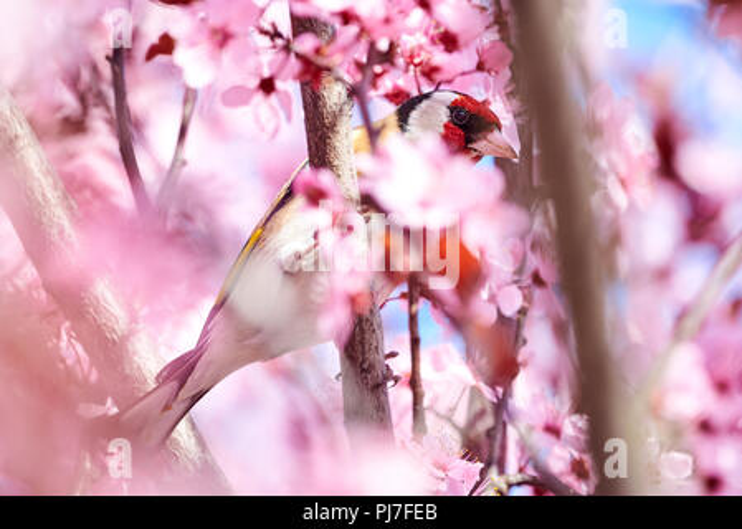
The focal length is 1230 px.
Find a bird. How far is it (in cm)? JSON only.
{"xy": [278, 291], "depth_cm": 32.6}
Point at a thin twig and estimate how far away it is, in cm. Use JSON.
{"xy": [126, 133], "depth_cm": 34.3}
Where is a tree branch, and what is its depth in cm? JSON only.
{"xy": [341, 161], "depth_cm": 31.4}
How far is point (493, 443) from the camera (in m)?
0.338
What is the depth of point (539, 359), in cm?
33.4
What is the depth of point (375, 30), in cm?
31.4
